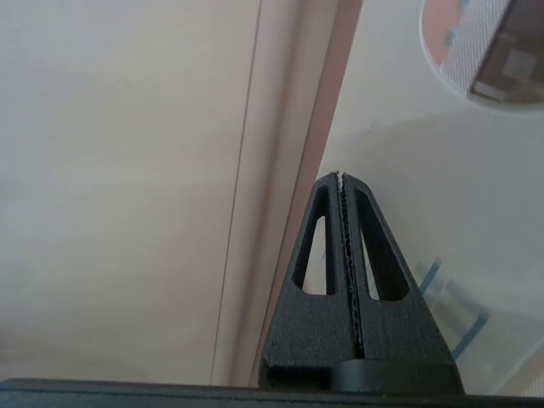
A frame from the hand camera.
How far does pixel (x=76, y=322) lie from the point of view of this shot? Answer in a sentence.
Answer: I'd estimate 60.0 centimeters.
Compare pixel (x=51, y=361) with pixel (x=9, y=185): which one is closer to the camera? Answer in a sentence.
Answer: Pixel (x=9, y=185) is nearer.
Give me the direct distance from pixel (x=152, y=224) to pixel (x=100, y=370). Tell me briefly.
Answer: ~32.3 centimeters
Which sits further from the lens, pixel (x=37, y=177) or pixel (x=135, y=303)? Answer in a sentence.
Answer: That would be pixel (x=135, y=303).
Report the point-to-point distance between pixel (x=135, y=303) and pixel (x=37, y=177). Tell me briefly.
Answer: approx 25.4 centimeters
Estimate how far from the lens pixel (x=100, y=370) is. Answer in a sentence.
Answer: The depth is 67.3 centimeters.
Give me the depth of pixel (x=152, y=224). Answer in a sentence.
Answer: Pixel (x=152, y=224) sits about 54.6 centimeters away.
